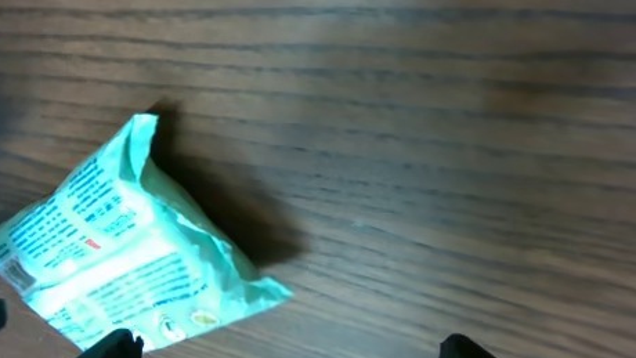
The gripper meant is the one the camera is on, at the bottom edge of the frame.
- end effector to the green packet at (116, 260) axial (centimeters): 6.0
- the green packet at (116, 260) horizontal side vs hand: left
